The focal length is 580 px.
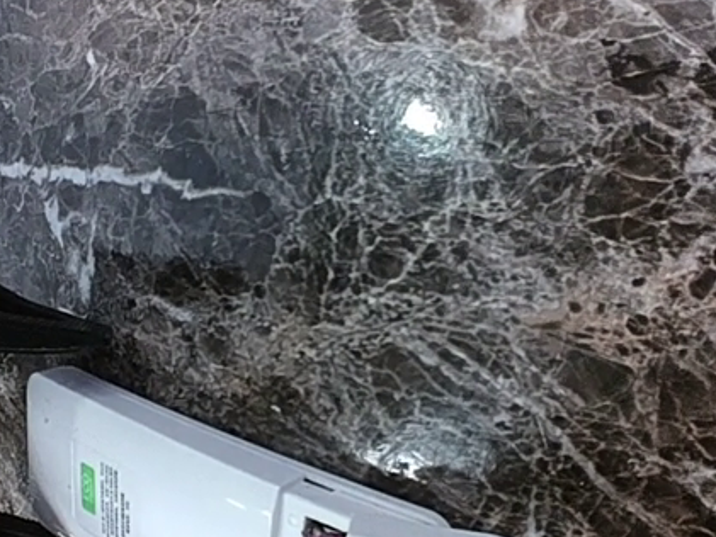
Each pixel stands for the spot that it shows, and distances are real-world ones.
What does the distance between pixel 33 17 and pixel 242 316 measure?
0.546ft

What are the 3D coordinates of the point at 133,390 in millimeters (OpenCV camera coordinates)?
(-66, 35, 159)

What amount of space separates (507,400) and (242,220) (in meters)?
0.075

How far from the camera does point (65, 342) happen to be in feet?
0.467

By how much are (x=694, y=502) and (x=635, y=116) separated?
0.071 meters

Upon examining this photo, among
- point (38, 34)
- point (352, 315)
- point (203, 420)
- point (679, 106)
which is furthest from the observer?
point (38, 34)

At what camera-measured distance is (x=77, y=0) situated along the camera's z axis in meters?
0.181

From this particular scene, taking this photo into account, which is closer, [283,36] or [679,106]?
[679,106]

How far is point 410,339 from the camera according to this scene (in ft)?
0.384

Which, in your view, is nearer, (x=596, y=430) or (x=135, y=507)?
(x=596, y=430)

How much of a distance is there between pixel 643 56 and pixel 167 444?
132mm

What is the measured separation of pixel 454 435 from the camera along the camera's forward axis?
0.366 ft

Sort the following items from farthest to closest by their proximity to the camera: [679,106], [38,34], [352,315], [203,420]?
[38,34], [203,420], [352,315], [679,106]

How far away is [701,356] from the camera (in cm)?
8.9

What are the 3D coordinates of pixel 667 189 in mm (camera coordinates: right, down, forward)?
(55, -15, 93)

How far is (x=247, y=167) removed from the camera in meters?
0.139

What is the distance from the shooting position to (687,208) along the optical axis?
9.1 centimetres

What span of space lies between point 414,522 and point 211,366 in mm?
67

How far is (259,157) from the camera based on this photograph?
13.7cm

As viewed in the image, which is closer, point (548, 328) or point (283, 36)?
point (548, 328)

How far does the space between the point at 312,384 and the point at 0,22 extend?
22.2 cm

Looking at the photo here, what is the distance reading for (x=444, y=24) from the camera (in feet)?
0.375

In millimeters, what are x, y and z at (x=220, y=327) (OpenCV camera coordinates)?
(-34, 14, 142)
